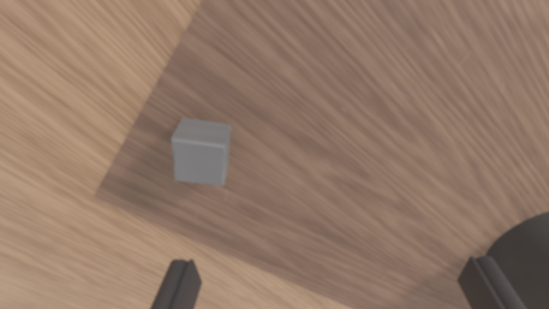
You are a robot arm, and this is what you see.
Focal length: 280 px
- How big is the sideways gap from the hand to the cube at x=201, y=152, and which way? (Unit: centimeters)
- 5.8cm to the left.
- Distance from the jaw tips to the cube at x=201, y=152 along the approach axis? (Unit: centimeters)
- About 4.8cm, forward only.
- How far across, left or right, is the spot at pixel x=434, y=47 from the jaws? (Unit: centimeters)
- 5.3cm to the right, more or less.
